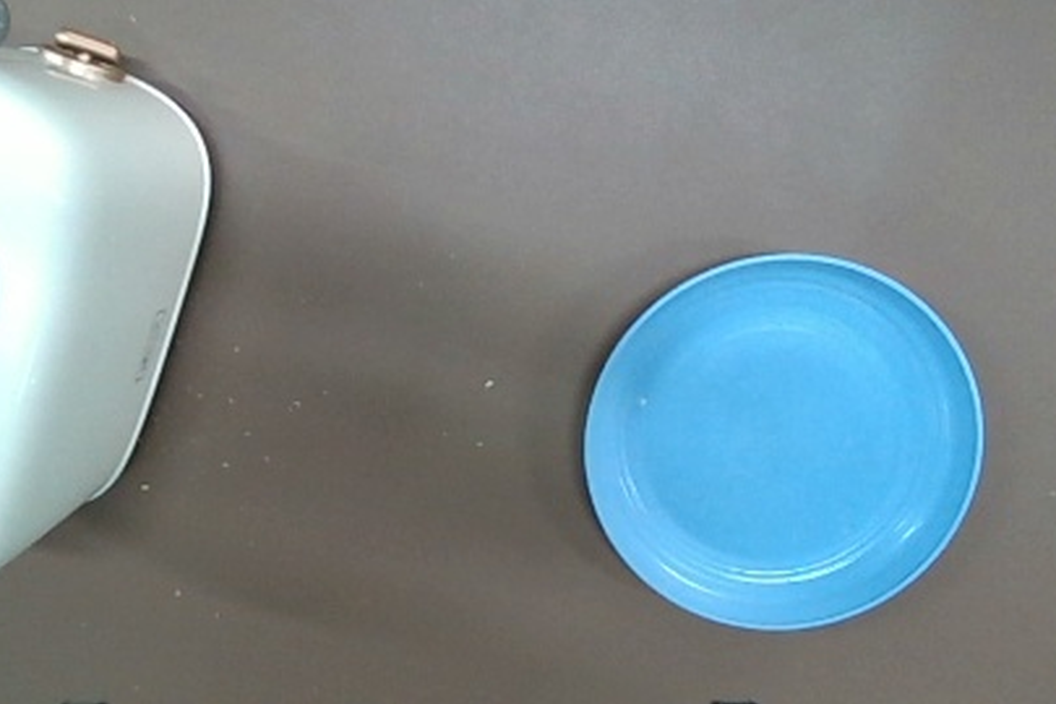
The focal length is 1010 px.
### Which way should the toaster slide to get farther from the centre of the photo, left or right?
left

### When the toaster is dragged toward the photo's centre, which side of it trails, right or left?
left

